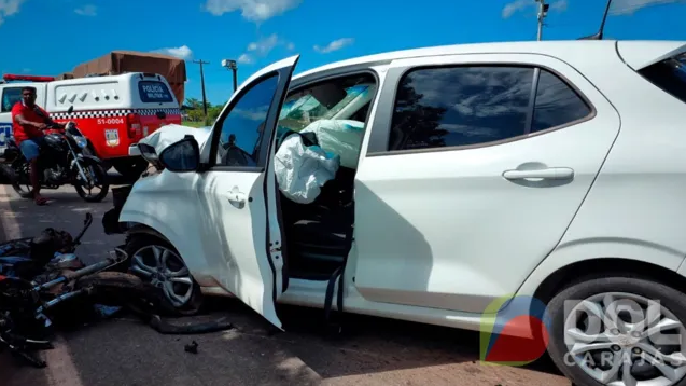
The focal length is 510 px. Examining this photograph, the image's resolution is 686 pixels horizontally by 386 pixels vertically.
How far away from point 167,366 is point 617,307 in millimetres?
2335

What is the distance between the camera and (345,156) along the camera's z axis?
340 cm

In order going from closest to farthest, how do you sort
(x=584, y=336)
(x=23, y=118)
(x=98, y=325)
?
(x=584, y=336), (x=98, y=325), (x=23, y=118)

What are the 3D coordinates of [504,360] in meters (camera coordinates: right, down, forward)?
(0.91, 0.94, 2.87)

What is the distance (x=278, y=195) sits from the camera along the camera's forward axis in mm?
2997

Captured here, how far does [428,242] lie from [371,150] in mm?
583

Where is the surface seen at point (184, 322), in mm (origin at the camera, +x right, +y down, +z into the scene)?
(-1071, 877, 3402)

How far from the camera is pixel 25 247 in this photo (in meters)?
3.76

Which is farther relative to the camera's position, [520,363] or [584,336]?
[520,363]

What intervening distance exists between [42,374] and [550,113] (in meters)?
2.97

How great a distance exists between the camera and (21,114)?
773 cm

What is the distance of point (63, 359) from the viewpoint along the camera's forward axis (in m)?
2.90

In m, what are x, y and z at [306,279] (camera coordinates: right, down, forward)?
(-0.22, 0.52, 3.04)

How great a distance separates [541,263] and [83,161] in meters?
7.42

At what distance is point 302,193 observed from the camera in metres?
3.12

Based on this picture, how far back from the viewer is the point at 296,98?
3.57 metres

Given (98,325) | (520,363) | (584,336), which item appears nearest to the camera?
(584,336)

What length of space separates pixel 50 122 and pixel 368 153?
7.03 meters

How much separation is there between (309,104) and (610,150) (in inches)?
79.8

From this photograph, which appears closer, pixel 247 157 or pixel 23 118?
pixel 247 157

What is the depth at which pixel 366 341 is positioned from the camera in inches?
124

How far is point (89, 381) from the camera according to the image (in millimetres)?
2671

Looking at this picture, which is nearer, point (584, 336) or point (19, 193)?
point (584, 336)
